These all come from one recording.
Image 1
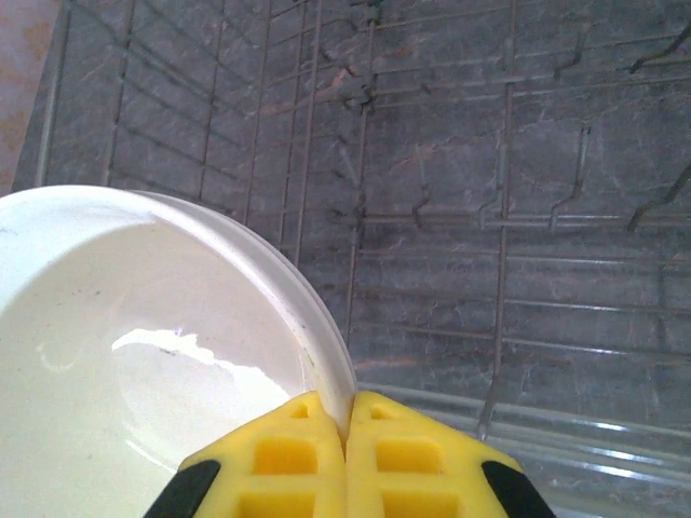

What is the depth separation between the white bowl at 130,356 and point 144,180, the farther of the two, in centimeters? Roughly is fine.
33 cm

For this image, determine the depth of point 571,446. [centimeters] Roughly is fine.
28 cm

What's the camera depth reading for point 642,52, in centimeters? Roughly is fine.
30 cm

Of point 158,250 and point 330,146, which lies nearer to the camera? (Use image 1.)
Point 158,250

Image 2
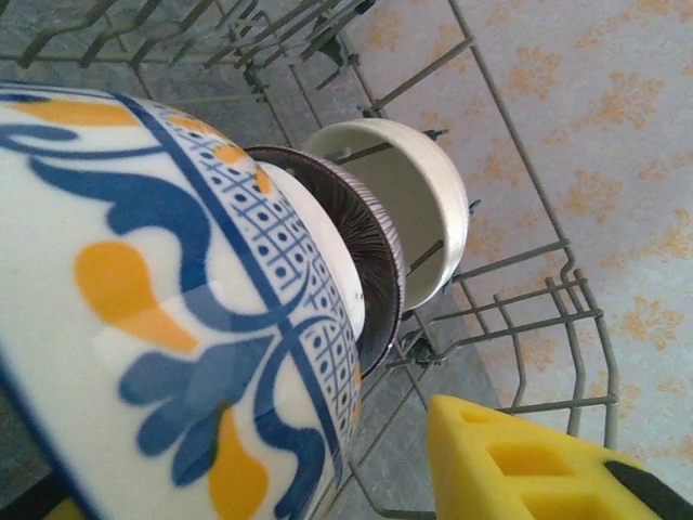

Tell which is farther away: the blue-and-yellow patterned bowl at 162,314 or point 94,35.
Point 94,35

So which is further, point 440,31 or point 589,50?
Point 440,31

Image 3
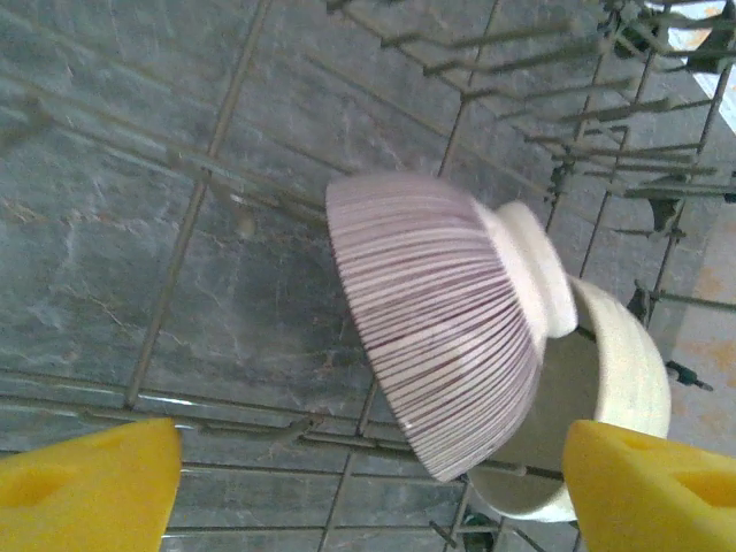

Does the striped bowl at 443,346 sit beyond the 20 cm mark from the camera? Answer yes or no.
No

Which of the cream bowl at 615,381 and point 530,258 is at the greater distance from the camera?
The cream bowl at 615,381

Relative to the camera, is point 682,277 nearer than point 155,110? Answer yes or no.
No

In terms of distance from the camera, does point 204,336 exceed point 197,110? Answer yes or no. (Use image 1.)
No

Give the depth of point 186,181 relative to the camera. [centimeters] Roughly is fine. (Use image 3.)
21 cm

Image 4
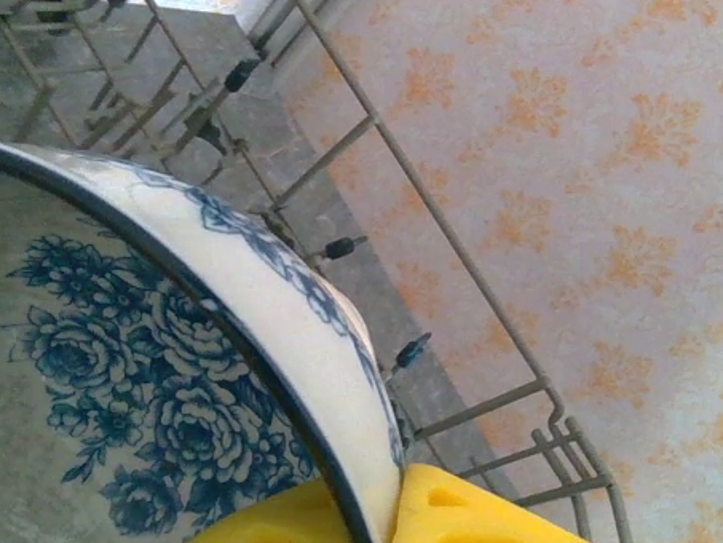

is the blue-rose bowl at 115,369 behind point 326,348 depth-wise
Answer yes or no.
Yes

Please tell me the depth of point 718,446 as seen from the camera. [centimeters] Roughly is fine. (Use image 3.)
44 cm

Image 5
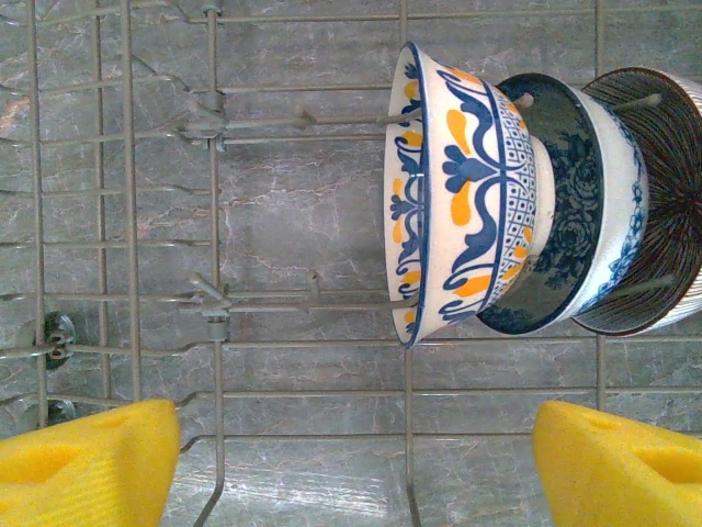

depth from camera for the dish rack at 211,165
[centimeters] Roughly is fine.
27 cm

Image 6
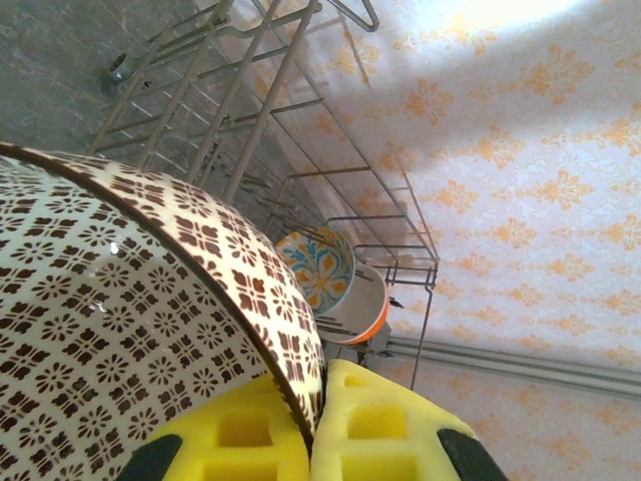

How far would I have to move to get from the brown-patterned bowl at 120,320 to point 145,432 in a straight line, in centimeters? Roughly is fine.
4 cm

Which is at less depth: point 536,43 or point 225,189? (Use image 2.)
Point 225,189

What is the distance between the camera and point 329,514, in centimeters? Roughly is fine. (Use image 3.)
27 cm

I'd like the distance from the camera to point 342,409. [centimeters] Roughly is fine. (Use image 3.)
26 cm

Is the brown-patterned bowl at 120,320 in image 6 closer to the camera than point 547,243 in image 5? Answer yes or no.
Yes

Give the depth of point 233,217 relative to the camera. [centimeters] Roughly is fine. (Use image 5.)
28 cm

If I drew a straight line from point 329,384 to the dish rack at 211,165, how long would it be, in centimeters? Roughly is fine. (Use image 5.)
16 cm

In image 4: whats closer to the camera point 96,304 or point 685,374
Point 96,304

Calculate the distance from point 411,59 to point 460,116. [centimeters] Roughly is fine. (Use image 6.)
8 cm

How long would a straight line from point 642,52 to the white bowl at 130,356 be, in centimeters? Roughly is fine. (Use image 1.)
37 cm

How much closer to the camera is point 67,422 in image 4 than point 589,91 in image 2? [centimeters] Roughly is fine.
28 cm

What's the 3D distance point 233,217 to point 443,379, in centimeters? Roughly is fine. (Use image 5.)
17 cm

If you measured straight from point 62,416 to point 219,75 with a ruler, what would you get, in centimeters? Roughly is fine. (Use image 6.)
43 cm

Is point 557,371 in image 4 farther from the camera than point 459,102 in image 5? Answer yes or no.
Yes

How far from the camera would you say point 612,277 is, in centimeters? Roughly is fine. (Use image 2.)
44 cm

